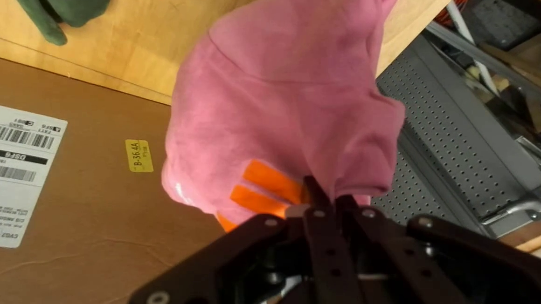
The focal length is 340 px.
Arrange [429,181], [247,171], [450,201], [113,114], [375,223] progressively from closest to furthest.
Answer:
[375,223] < [247,171] < [113,114] < [450,201] < [429,181]

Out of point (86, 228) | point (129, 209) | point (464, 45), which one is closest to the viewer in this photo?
point (86, 228)

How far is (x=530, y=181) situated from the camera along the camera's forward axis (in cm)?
80.1

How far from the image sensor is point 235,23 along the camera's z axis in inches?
6.85

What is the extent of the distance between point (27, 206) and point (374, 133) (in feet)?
0.974

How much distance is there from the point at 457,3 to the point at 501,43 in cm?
35.9

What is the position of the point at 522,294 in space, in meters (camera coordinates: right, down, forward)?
(0.069, 0.039, 0.096)

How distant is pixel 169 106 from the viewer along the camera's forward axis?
473 millimetres

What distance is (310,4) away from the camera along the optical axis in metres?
0.173

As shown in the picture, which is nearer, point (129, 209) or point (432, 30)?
point (129, 209)

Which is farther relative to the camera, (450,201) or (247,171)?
(450,201)

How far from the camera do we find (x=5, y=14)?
36.3cm

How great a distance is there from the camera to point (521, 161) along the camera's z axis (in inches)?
32.77

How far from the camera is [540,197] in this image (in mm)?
770

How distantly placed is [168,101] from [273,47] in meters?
0.330

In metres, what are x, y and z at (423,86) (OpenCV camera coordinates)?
(0.506, -0.218, 1.148)

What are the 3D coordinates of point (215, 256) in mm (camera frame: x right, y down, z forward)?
(-16, 31, 101)

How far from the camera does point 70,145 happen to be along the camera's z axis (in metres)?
0.353

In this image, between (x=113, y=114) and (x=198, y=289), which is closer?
(x=198, y=289)

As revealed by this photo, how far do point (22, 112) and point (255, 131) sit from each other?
317 millimetres

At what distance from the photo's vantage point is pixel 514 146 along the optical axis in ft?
2.816

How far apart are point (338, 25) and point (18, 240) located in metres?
0.290

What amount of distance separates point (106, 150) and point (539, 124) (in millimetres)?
1934
